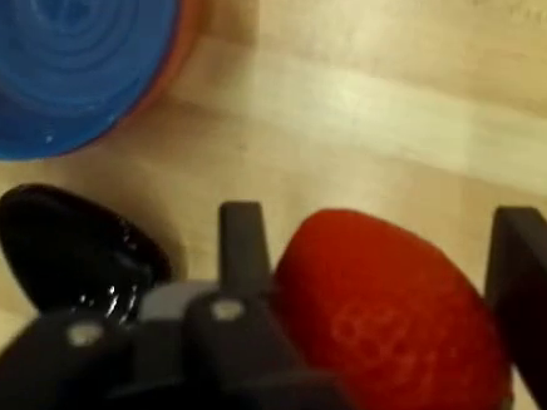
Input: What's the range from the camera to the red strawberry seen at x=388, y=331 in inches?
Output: 5.8
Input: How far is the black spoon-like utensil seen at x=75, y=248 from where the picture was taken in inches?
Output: 13.4
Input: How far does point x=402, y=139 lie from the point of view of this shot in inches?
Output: 13.1
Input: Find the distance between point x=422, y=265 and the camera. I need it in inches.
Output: 6.3
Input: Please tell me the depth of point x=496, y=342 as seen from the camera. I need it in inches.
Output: 6.2
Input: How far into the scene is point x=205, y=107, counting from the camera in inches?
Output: 13.8
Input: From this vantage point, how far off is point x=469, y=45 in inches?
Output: 12.7
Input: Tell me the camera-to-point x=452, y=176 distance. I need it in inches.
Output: 13.0
